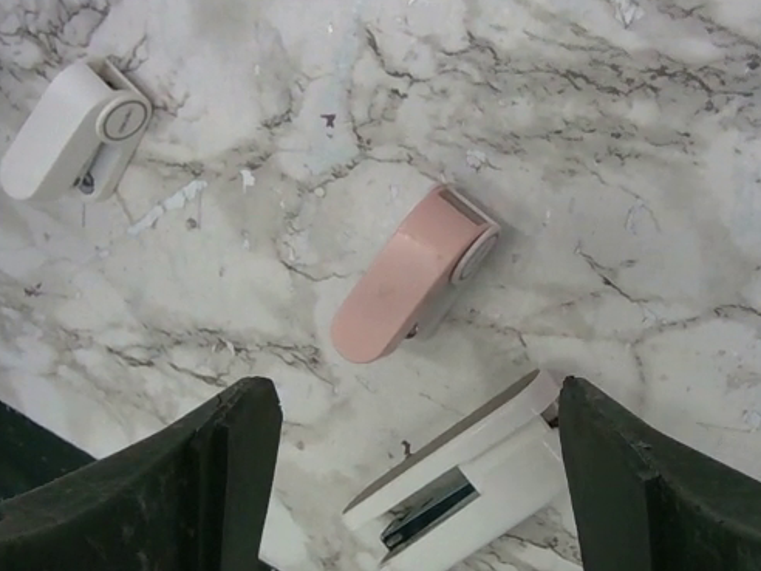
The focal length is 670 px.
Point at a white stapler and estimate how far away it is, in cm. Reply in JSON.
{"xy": [68, 153], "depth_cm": 27.4}
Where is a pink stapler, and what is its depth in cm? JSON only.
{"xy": [443, 240], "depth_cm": 22.1}
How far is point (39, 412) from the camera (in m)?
0.37
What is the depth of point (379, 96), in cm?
25.1
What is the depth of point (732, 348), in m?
0.22
